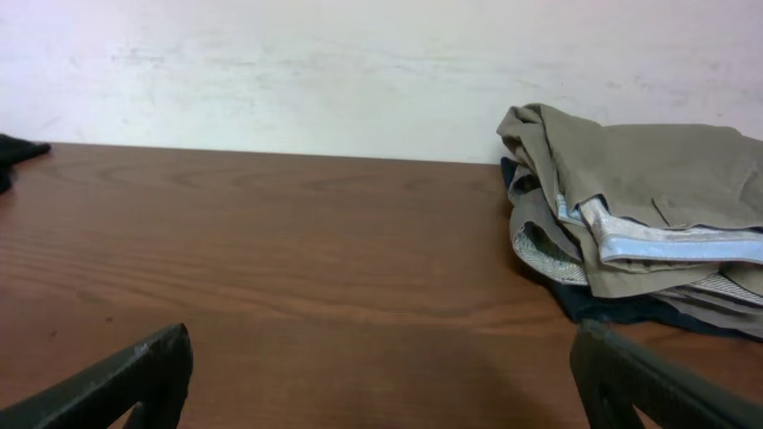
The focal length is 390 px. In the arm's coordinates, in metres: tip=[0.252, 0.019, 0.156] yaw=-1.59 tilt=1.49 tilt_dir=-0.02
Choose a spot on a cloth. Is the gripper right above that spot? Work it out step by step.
Cloth: at (628, 240)
Where the gripper would land: below the image
Gap right in the image ≈ 0.187 m
Gap up in the image ≈ 0.181 m
Image right, in the arm's axes = (cos(yaw), sin(yaw)) = (cos(-1.59), sin(-1.59)) = (-0.019, -1.000)
Image up, in the arm's axes = (-sin(yaw), cos(yaw)) = (1.000, -0.019)
Move = gap right × image right + gap up × image up = 0.187 × (-0.019, -1.000) + 0.181 × (1.000, -0.019) = (0.177, -0.190) m
Target = tip + move = (0.252, 0.019) + (0.177, -0.190) = (0.429, -0.171) m
Distance to move = √(0.177² + (-0.190)²) = 0.260 m
Lined up (within 0.02 m)? 0.260 ≥ 0.02, so no
